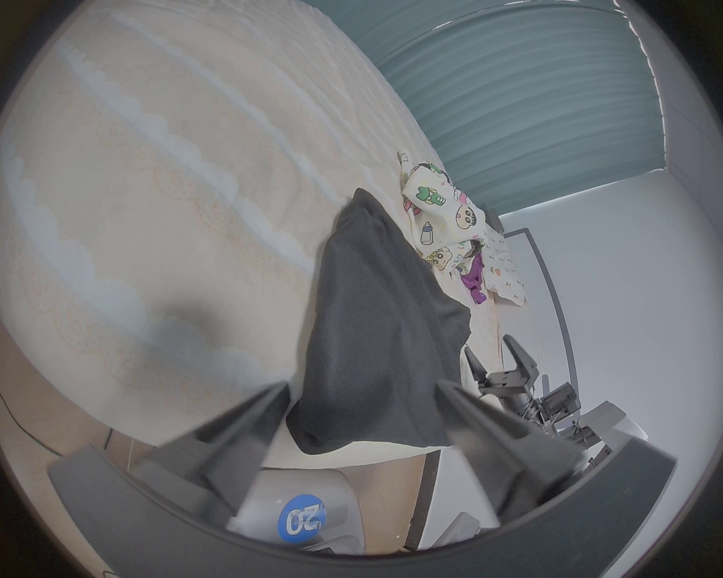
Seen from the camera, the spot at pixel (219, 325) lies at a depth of 0.078 m.
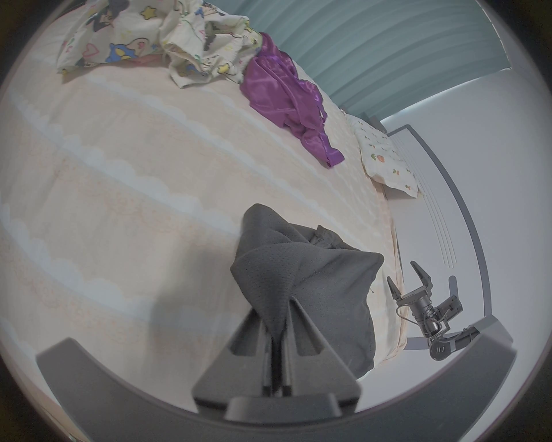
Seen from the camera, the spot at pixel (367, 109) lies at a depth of 1.124 m.
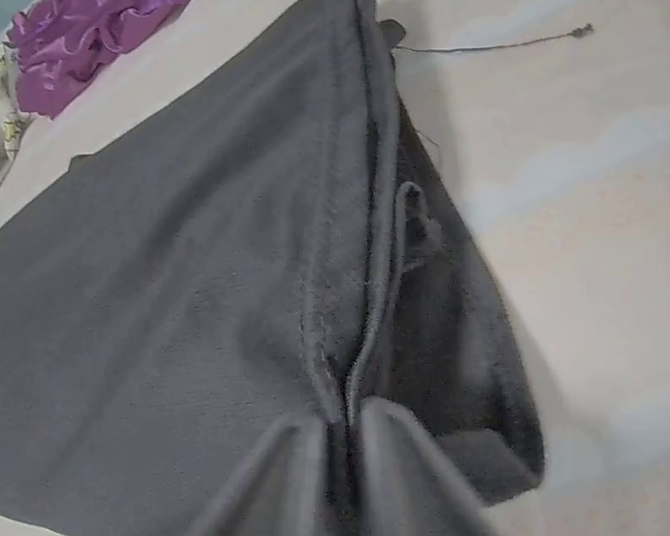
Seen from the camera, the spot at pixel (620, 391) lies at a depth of 0.097 m.
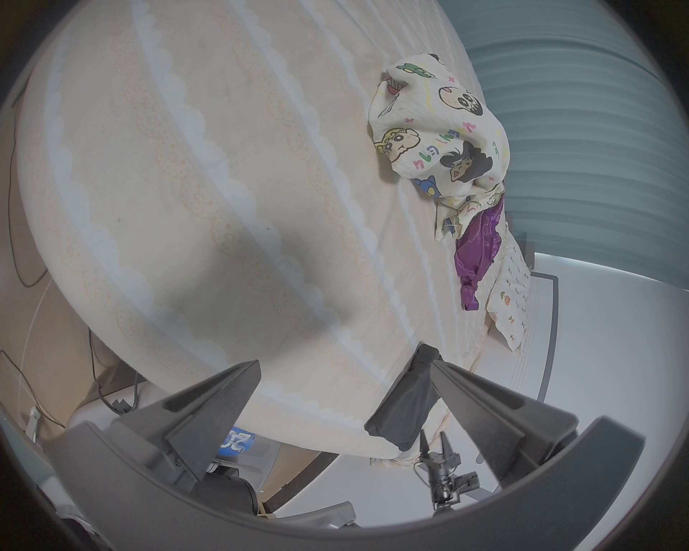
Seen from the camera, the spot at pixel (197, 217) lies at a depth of 0.084 m.
